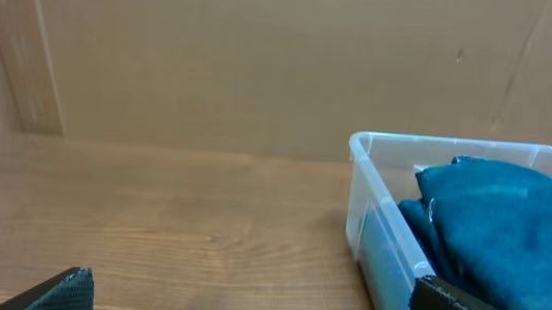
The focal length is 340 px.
the blue cloth at x=498, y=220 lateral side ... right
